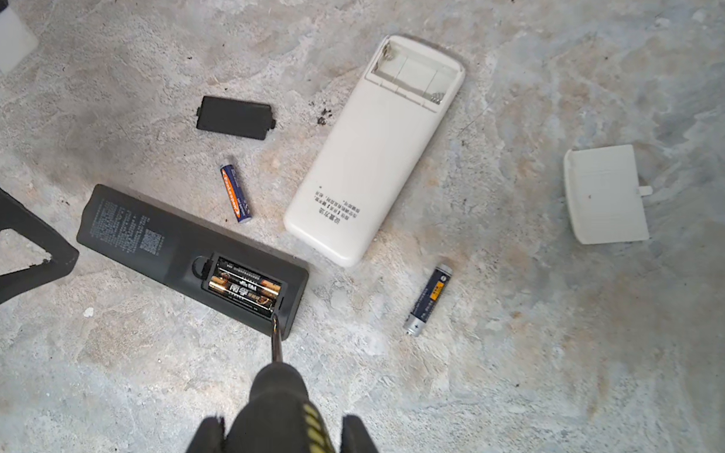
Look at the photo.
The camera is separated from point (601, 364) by 24.5 cm.
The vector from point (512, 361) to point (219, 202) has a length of 20.0 cm.
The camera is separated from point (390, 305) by 25.1 cm.
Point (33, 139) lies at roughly 27.5 cm from the camera.
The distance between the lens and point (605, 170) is 25.2 cm.
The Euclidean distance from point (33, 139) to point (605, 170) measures 40.3 cm.
